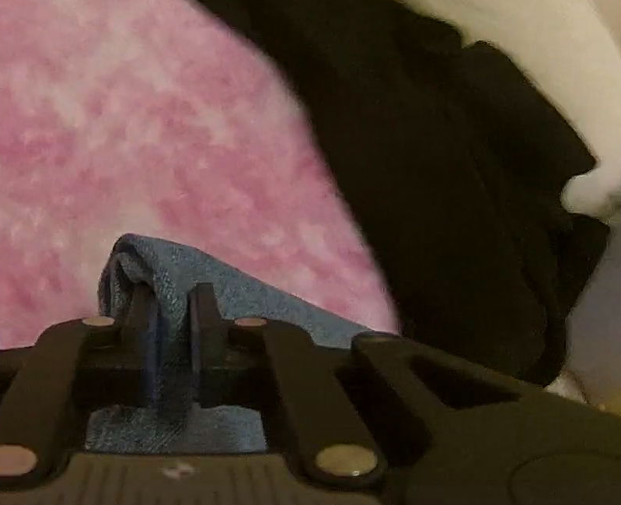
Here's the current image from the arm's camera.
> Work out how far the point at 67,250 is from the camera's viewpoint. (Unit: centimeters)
roughly 22.6 centimeters
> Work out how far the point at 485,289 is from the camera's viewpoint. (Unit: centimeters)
roughly 45.8 centimeters
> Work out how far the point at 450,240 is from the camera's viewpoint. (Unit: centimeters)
roughly 44.4 centimeters
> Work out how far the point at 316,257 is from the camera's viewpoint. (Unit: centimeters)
roughly 37.4 centimeters
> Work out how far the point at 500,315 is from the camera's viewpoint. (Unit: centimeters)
roughly 47.0 centimeters
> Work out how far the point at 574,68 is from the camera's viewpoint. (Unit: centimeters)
roughly 61.4 centimeters
